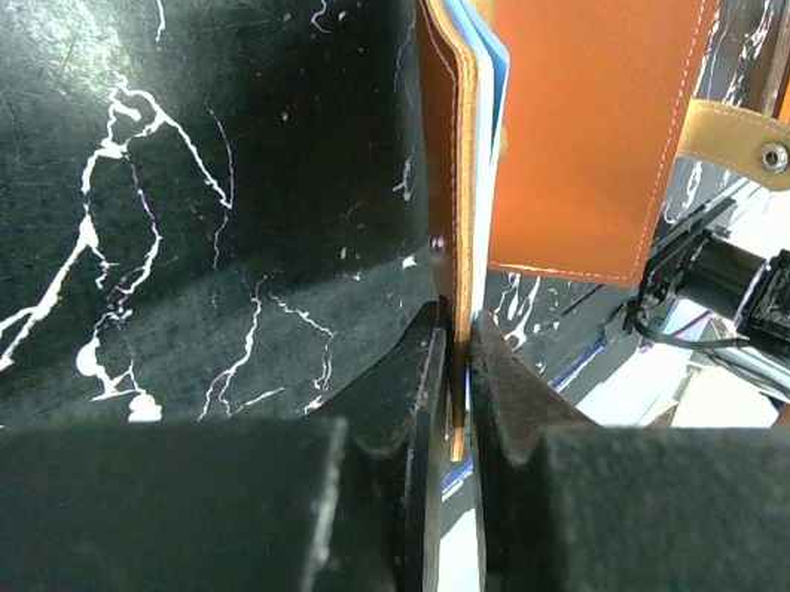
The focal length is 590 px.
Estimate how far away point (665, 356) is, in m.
0.68
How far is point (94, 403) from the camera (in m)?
0.14
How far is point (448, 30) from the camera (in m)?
0.10
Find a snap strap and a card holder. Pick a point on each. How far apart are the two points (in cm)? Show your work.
Snap strap: at (740, 146), depth ≈ 18.7 cm
Card holder: at (595, 124), depth ≈ 17.3 cm
Offset in the image plane ≈ 5.0 cm
Depth offset = 18.7 - 17.3 = 1.4 cm
Straight-line distance = √(offset in the image plane² + depth offset²) = √(5.0² + 1.4²) = 5.2 cm
